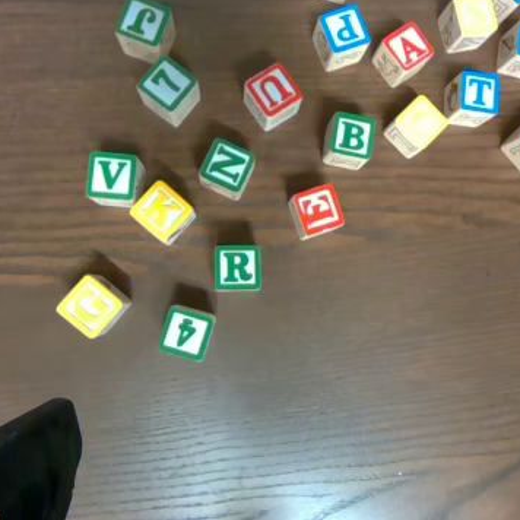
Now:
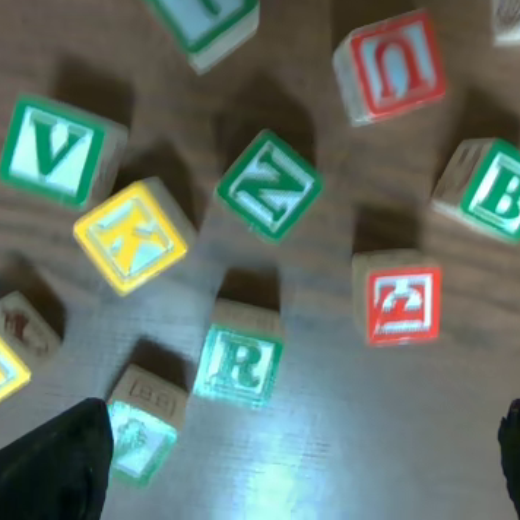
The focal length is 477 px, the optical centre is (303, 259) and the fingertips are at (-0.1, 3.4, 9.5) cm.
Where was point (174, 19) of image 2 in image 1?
[157, 96]
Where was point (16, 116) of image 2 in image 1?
[91, 162]
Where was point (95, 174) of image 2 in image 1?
[135, 183]
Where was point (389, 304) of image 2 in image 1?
[310, 211]
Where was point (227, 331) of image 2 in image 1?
[225, 250]
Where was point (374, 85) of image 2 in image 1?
[265, 101]
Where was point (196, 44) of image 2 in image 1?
[172, 105]
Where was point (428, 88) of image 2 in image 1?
[293, 95]
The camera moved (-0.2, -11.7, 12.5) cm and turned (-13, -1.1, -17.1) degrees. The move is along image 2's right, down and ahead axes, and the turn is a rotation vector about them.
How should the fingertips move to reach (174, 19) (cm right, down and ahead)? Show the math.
In image 1: (157, 96)
Lens distortion: small
With the camera's turn undone = (157, 96) rotated by (13, 1.1, 17.1) degrees = (227, -76)
Disparity in y = -76 − 19 = -95 px
Pixels from centre = -76 − 259 = -335 px
Depth = (focal length × move down − pixels from centre × move ahead) ÷ disparity = (477 × (-11.7) − (-335) × 12.5) ÷ (-95) = (-5580.9 − (-4187.5)) ÷ (-95) = -1393.4 ÷ (-95) = 14.7 cm
Right of the camera = (x − centre x) × depth ÷ focal length = (174 − 303) × 14.7 ÷ 477 = -4.0 cm
Down from the camera = (y − centre y) × depth ÷ focal length = (19 − 259) × 14.7 ÷ 477 = -7.4 cm
From the fingertips = (right, down, depth) − fingertips = (-4.0, -7.4, 14.7) − (-0.1, 3.4, 9.5) = (-3.9, -10.8, 5.2) cm
Between the fingers? no
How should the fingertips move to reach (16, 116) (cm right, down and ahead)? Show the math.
In image 1: (91, 162)
Lens distortion: small
With the camera's turn undone = (91, 162) rotated by (13, 1.1, 17.1) degrees = (141, -20)
Disparity in y = -20 − 116 = -136 px
Pixels from centre = -20 − 259 = -279 px
Depth = (focal length × move down − pixels from centre × move ahead) ÷ disparity = (477 × (-11.7) − (-279) × 12.5) ÷ (-136) = (-5580.9 − (-3487.5)) ÷ (-136) = -2093.4 ÷ (-136) = 15.4 cm
Right of the camera ≈ -9.4 cm
Down from the camera ≈ -4.7 cm
From the fingertips = (right, down, depth) − fingertips = (-9.4, -4.7, 15.4) − (-0.1, 3.4, 9.5) = (-9.3, -8.1, 5.9) cm
Between the fingers? no
